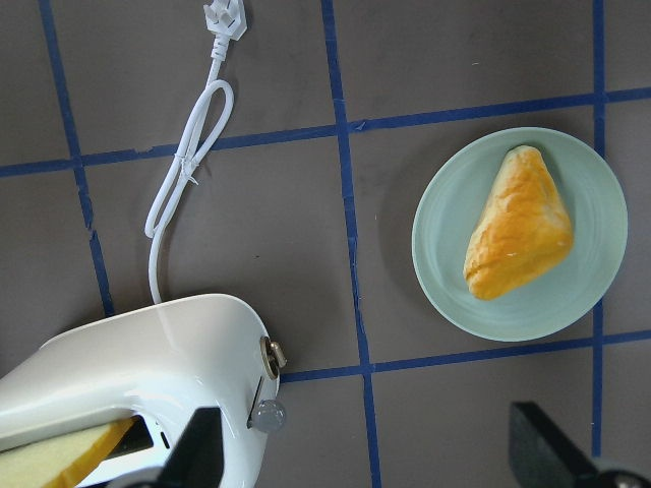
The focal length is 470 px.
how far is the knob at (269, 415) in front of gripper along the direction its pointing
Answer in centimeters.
16.3 centimeters.
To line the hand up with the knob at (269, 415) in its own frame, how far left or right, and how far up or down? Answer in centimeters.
Left 5.4 centimeters / down 7.7 centimeters.
